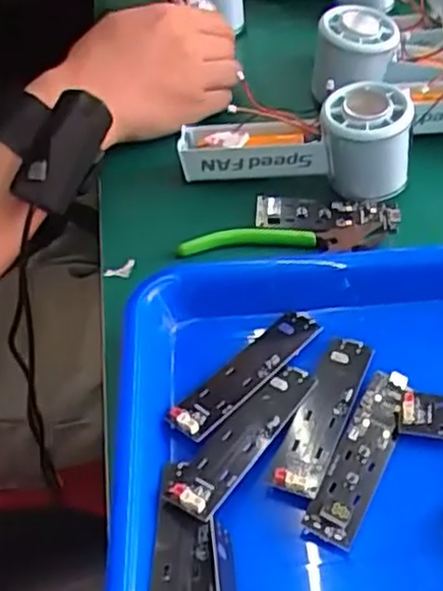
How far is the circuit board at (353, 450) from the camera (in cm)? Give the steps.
Edges: (399, 373), (322, 541)
True size ≈ 8.5 cm
Size in pixels = √((399 - 322)² + (541 - 373)²) = 185 px
Focal length ≈ 720 px
Depth = focal length × true size / size in pixels = 720 × 8.5 / 185 = 33.1 cm
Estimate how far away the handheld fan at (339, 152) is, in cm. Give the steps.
Edges: (180, 129), (409, 153)
True size ≈ 15.0 cm
Size in pixels = √((409 - 180)² + (153 - 129)²) = 230 px
Depth = focal length × true size / size in pixels = 720 × 15.0 / 230 = 47.0 cm
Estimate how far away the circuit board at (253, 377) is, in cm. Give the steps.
Edges: (178, 431), (307, 316)
True size ≈ 8.7 cm
Size in pixels = √((307 - 178)² + (431 - 316)²) = 173 px
Depth = focal length × true size / size in pixels = 720 × 8.7 / 173 = 36.2 cm
